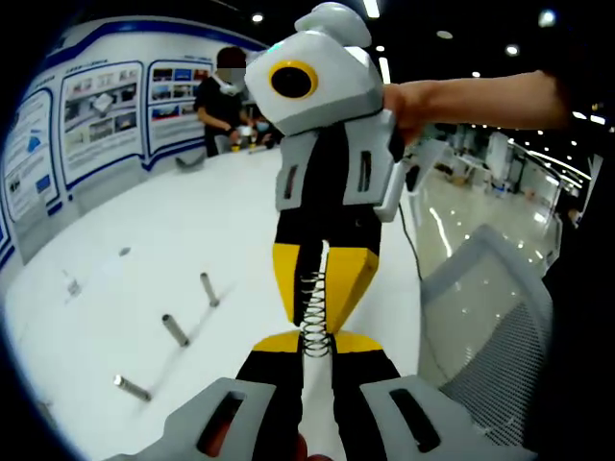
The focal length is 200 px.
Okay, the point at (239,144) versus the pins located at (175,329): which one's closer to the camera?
pins located at (175,329)
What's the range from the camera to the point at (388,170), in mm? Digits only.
95
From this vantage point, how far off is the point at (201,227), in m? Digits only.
0.43
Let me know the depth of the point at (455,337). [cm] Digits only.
21
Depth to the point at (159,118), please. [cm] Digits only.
144
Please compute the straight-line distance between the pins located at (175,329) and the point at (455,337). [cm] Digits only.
37
